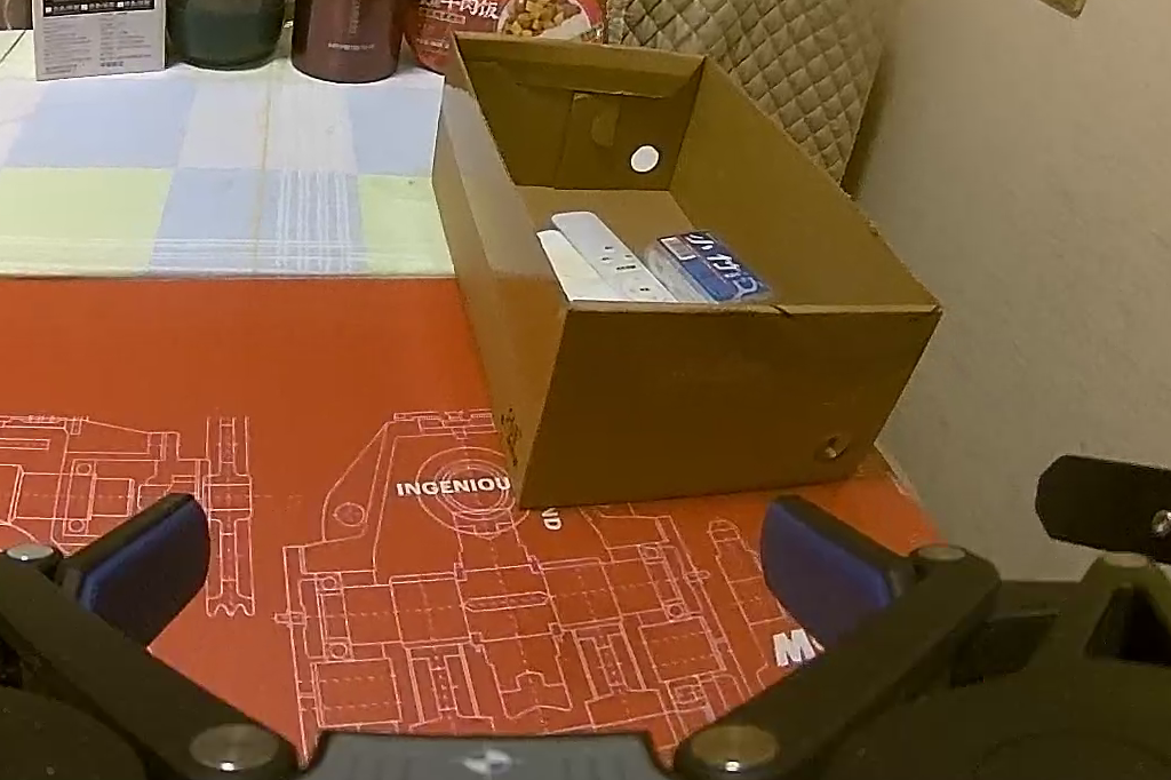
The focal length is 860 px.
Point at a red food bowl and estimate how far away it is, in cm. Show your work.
Position in the image: (504, 10)
Edge pixels: (410, 6), (599, 29)
Apparent size = √((599 - 410)² + (29 - 6)²) = 190 px
Real size ≈ 19.3 cm
Depth = focal length × real size / apparent size = 860 × 19.3 / 190 = 87.4 cm
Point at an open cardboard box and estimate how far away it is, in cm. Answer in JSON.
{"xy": [727, 405], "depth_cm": 40.6}
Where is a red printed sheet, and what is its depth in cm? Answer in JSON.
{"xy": [53, 371], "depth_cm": 44.7}
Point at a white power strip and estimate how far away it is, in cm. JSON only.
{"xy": [613, 256], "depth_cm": 59.6}
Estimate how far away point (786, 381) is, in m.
0.404
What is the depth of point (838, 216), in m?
0.496
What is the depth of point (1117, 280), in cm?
75.0
